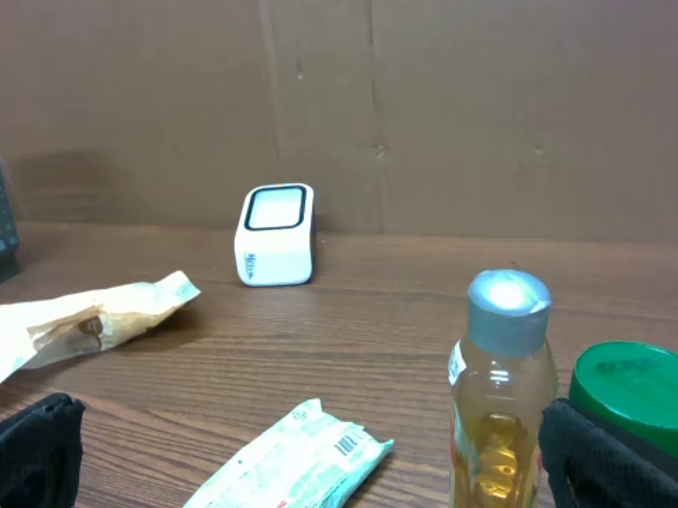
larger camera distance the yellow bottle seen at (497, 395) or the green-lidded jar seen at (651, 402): green-lidded jar
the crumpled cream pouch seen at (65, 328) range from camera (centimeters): 41.9
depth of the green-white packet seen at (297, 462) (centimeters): 28.3
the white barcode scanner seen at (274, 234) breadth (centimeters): 9.3
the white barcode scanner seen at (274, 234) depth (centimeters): 52.7
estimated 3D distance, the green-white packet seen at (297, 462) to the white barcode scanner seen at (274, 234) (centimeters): 28.8
